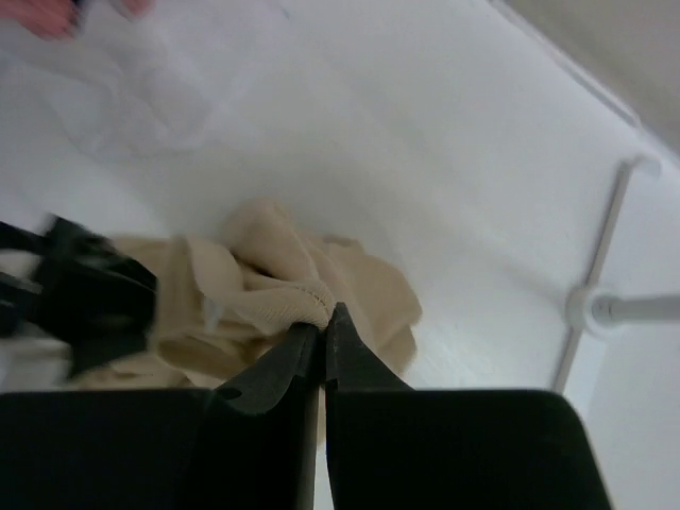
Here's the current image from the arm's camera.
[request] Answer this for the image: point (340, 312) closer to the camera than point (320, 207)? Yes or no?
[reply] Yes
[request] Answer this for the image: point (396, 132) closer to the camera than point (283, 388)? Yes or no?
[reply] No
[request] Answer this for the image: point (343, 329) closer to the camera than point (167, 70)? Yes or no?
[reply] Yes
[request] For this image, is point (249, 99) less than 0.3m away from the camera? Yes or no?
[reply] No
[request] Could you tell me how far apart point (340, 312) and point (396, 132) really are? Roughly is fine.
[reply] Approx. 0.38m
